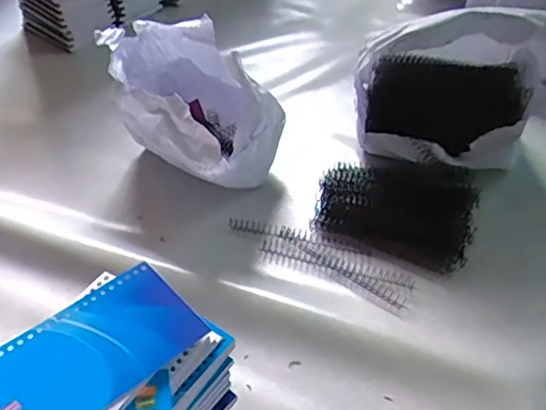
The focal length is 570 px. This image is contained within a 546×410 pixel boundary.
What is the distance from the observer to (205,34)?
0.60 m

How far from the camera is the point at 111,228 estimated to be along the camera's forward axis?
596 mm

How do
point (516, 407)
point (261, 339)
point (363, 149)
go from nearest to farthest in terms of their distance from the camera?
point (516, 407)
point (261, 339)
point (363, 149)

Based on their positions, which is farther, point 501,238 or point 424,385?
point 501,238

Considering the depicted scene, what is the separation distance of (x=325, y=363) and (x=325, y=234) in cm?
14.3

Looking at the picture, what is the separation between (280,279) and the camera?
21.37 inches

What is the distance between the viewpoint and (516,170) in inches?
25.12

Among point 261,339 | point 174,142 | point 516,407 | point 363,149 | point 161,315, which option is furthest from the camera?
point 363,149

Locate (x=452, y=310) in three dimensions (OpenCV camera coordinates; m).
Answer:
(0.166, 0.097, 0.525)

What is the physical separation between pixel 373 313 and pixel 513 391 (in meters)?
0.13

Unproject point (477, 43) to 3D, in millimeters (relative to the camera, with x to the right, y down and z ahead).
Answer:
(217, -171, 602)

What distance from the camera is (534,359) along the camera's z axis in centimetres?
49.6

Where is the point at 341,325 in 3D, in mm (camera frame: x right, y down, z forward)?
(62, 109, 515)

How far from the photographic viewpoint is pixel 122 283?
1.258 ft

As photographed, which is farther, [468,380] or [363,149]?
[363,149]

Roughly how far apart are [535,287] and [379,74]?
0.856 feet

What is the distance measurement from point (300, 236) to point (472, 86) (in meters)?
0.27

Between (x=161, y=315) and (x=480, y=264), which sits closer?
(x=161, y=315)

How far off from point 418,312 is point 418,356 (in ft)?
0.16

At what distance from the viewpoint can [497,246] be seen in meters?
0.58

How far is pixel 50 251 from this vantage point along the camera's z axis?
23.25 inches

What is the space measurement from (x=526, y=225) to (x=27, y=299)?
1.675 ft

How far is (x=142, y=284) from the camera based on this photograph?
382mm
